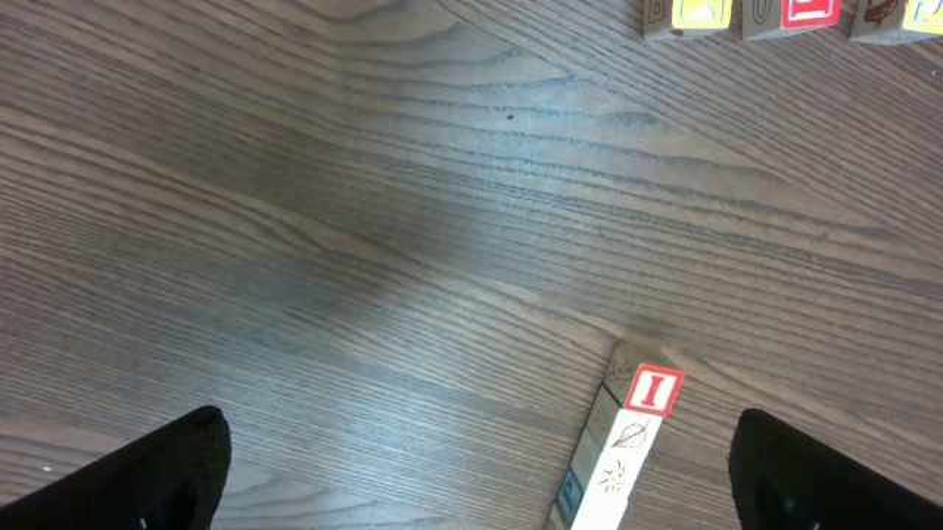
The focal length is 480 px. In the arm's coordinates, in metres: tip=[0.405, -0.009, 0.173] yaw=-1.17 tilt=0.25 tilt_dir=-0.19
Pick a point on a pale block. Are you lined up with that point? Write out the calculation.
Pale block: pixel (669, 27)
Where the gripper would land: (425, 248)
Gap right in the image ≈ 0.115 m
Gap up in the image ≈ 0.112 m
Image right, in the arm's axes = (cos(yaw), sin(yaw)) = (cos(-1.17), sin(-1.17)) = (0.390, -0.921)
Image up, in the arm's axes = (-sin(yaw), cos(yaw)) = (0.921, 0.390)
Move = gap right × image right + gap up × image up = 0.115 × (0.390, -0.921) + 0.112 × (0.921, 0.390) = (0.148, -0.062) m
New position = tip + move = (0.405, -0.009) + (0.148, -0.062) = (0.553, -0.071) m
Distance to move = √(0.148² + (-0.062)²) = 0.160 m
Lined up (within 0.02 m)? 0.160 ≥ 0.02, so no
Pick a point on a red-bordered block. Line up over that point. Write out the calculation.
Red-bordered block: pixel (656, 384)
Where the gripper would land: (425, 248)
Gap right in the image ≈ 0.130 m
Gap up in the image ≈ -0.077 m
Image right, in the arm's axes = (cos(yaw), sin(yaw)) = (cos(-1.17), sin(-1.17)) = (0.390, -0.921)
Image up, in the arm's axes = (-sin(yaw), cos(yaw)) = (0.921, 0.390)
Move = gap right × image right + gap up × image up = 0.130 × (0.390, -0.921) + (-0.077) × (0.921, 0.390) = (-0.020, -0.150) m
New position = tip + move = (0.405, -0.009) + (-0.020, -0.150) = (0.385, -0.159) m
Distance to move = √((-0.020)² + (-0.150)²) = 0.151 m
Lined up before moving (within 0.02 m)? 0.151 ≥ 0.02, so no
